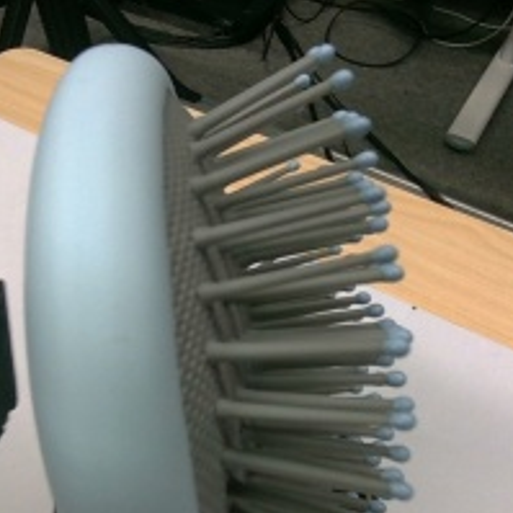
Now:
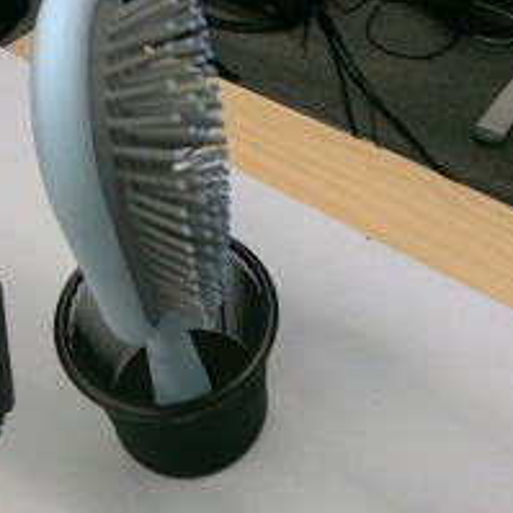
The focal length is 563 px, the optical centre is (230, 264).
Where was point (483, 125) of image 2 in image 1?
[454, 132]
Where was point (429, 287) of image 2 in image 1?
[495, 364]
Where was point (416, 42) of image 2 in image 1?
[377, 50]
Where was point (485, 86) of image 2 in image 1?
[451, 91]
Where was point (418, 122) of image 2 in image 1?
[389, 132]
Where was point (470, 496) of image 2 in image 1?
out of view
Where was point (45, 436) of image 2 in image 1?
out of view
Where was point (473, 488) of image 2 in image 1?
out of view
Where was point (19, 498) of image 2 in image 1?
out of view
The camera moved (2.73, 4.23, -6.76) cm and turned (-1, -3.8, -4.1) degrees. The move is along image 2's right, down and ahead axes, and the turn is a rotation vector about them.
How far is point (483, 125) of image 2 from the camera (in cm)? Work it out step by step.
Match in image 1: (454, 132)
Lens distortion: small
Corrected for the turn = (454, 132) rotated by (1, 3.8, 4.1) degrees = (509, 136)
Disparity in x = 509 - 483 = 26 px
Pixels from centre = 509 - 230 = 279 px
Depth = (focal length × move right - pixels from centre × move ahead) / disparity = (563 × 2.73 - 279 × (-6.76)) / 26 = (1536.99 - (-1886.04)) / 26 = 3423.03 / 26 = 131.7 cm
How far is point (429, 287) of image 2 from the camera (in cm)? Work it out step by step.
Match in image 1: (495, 364)
Lens distortion: small
Corrected for the turn = (495, 364) rotated by (1, 3.8, 4.1) degrees = (533, 378)
Disparity in x = 533 - 429 = 104 px
Pixels from centre = 533 - 230 = 303 px
Depth = (focal length × move right - pixels from centre × move ahead) / disparity = (563 × 2.73 - 303 × (-6.76)) / 104 = (1536.99 - (-2048.28)) / 104 = 3585.27 / 104 = 34.5 cm
